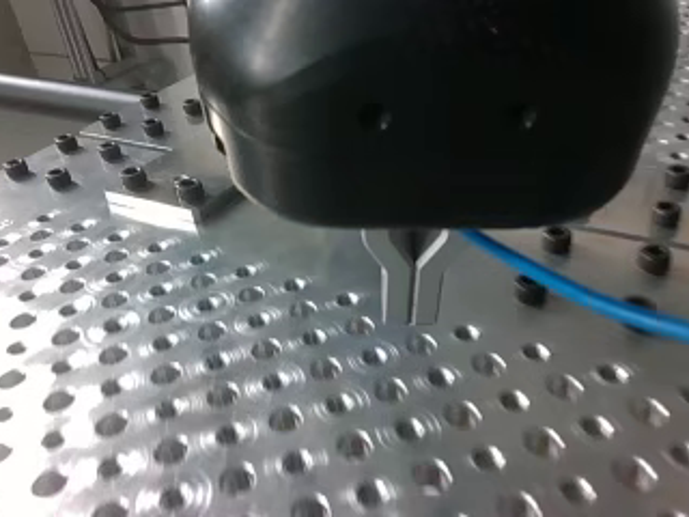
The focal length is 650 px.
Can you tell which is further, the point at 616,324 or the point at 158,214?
the point at 158,214

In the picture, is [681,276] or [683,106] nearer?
[681,276]

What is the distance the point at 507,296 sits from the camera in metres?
0.200

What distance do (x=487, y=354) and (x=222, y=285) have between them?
3.59 inches

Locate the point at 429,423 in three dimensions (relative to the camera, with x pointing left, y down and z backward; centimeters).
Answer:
(-2.1, 4.1, -16.0)

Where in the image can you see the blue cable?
[651, 317]

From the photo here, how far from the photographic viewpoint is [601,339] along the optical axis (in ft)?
0.592

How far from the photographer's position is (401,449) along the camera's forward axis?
0.154 metres

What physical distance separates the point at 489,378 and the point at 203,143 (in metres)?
0.196

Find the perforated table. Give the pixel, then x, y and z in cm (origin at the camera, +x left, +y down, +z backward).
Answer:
[166,410], at (4.7, 4.0, -17.3)

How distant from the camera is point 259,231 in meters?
0.246

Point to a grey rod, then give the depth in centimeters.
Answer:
(5,87), 53.2 centimeters

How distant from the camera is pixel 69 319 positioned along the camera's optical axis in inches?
8.27

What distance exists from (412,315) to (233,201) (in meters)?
0.129

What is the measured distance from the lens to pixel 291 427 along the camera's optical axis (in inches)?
6.47

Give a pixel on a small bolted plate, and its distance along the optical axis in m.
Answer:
[151,203], 0.263 m

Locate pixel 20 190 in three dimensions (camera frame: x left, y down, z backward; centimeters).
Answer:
(14.2, -3.0, -29.4)

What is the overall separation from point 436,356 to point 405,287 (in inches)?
1.32

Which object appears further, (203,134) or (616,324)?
(203,134)

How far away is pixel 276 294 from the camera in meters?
0.212

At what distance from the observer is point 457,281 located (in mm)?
209
